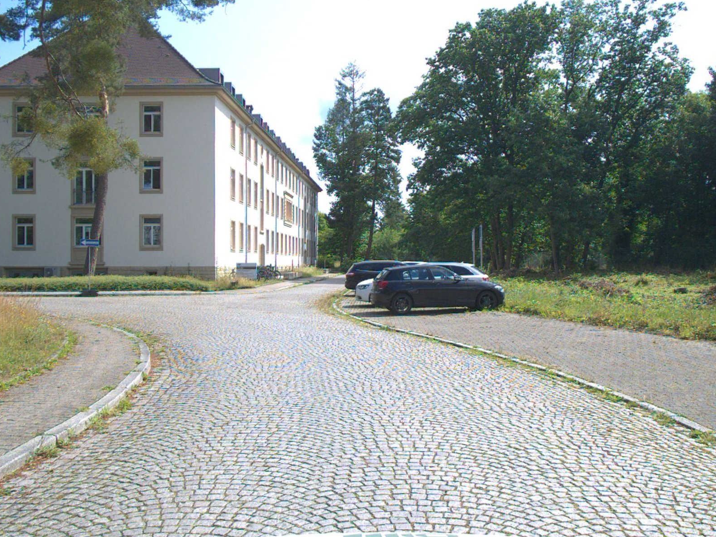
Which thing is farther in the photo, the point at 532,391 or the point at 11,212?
the point at 11,212

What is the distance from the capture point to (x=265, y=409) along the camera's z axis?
7500 millimetres

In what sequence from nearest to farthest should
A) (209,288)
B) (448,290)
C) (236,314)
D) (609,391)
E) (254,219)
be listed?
(609,391) < (236,314) < (448,290) < (209,288) < (254,219)

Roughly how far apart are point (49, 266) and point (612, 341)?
137 ft

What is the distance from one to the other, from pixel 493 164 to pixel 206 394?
199 ft

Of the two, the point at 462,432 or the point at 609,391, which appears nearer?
the point at 462,432

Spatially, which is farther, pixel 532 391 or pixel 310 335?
pixel 310 335

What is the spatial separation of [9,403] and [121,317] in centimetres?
1364

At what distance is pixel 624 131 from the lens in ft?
214

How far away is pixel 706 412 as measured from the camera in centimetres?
780

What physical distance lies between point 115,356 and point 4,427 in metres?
5.01

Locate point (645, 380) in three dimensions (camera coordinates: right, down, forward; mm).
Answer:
(3935, 1455, 9941)

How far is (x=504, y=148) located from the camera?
232 feet

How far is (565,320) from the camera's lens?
18985 mm

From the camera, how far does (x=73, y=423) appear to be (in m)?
6.87

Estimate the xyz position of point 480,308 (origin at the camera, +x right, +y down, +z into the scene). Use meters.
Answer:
(3.90, 1.21, 23.12)

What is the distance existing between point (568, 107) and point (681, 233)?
51.2 feet

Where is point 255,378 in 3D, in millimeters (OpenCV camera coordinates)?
(-1366, 1401, 9709)

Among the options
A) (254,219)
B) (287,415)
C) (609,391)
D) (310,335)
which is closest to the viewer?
(287,415)

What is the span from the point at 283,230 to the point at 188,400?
69.2 metres

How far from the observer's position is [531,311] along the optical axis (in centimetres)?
2175

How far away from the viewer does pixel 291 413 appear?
24.4 ft

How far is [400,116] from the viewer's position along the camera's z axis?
237 ft
